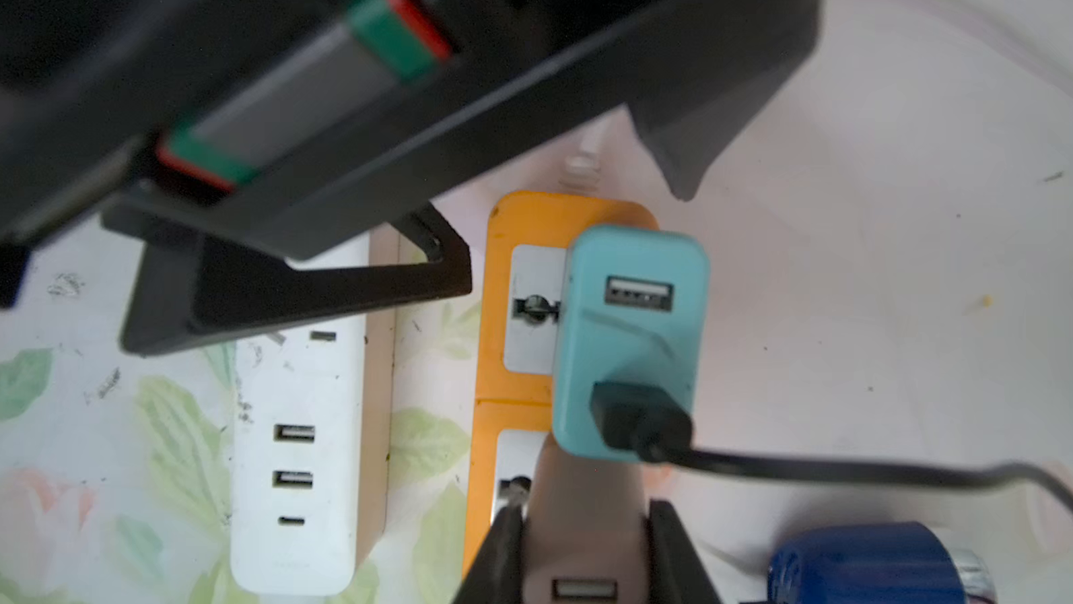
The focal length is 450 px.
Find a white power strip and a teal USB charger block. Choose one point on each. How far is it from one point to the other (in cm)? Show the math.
White power strip: at (296, 443), depth ≈ 15.1 cm
Teal USB charger block: at (633, 311), depth ≈ 9.0 cm
Difference across the image ≈ 11.5 cm
Depth difference = 15.1 - 9.0 = 6.1 cm
Distance = √(difference across the image² + depth difference²) = √(11.5² + 6.1²) = 13.0 cm
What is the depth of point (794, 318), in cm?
17.6
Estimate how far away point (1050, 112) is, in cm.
17.5
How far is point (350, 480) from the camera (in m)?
0.152
